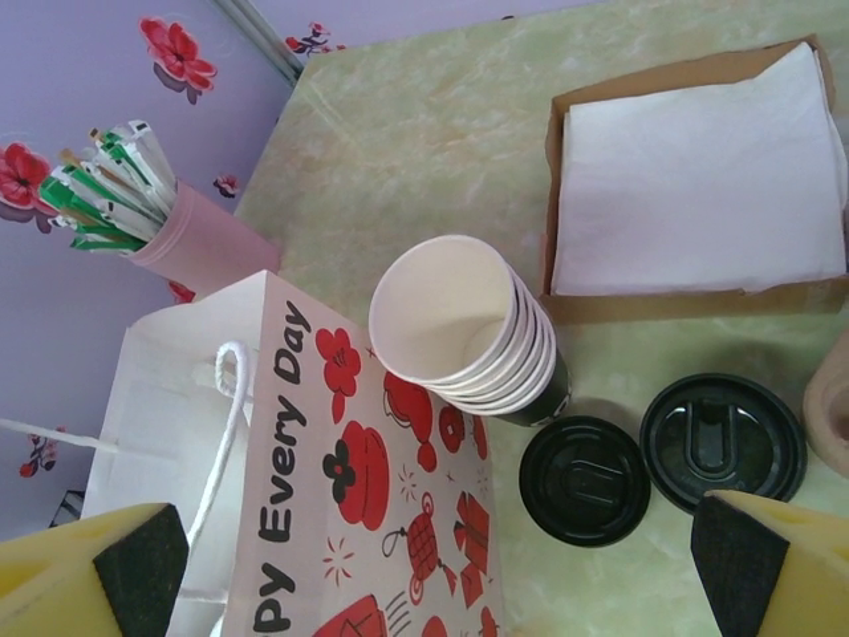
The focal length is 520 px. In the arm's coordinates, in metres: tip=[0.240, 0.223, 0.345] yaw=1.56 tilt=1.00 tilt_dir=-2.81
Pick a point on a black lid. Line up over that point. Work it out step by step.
Black lid: pixel (585, 487)
Going straight down, the gripper lands at: (670, 565)
Gap right in the picture ≈ -0.044 m
Gap up in the picture ≈ 0.053 m
Picture right, in the arm's axes = (cos(yaw), sin(yaw)) = (cos(1.56), sin(1.56)) = (0.011, 1.000)
Picture up, in the arm's axes = (-sin(yaw), cos(yaw)) = (-1.000, 0.011)
Move = gap right × picture right + gap up × picture up = -0.044 × (0.011, 1.000) + 0.053 × (-1.000, 0.011) = (-0.053, -0.043) m
Goal = tip + move = (0.240, 0.223) + (-0.053, -0.043) = (0.187, 0.180) m
Length of the move = √((-0.053)² + (-0.043)²) = 0.068 m
Lined up to begin with (within 0.02 m)? 0.068 ≥ 0.02, so no
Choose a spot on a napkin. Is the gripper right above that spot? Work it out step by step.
Napkin: pixel (703, 186)
Going straight down, the gripper lands at: (670, 565)
Gap right in the picture ≈ 0.088 m
Gap up in the picture ≈ 0.267 m
Picture right, in the arm's axes = (cos(yaw), sin(yaw)) = (cos(1.56), sin(1.56)) = (0.011, 1.000)
Picture up, in the arm's axes = (-sin(yaw), cos(yaw)) = (-1.000, 0.011)
Move = gap right × picture right + gap up × picture up = 0.088 × (0.011, 1.000) + 0.267 × (-1.000, 0.011) = (-0.266, 0.091) m
Goal = tip + move = (0.240, 0.223) + (-0.266, 0.091) = (-0.026, 0.314) m
Length of the move = √((-0.266)² + 0.091²) = 0.281 m
Lined up (within 0.02 m)? 0.281 ≥ 0.02, so no
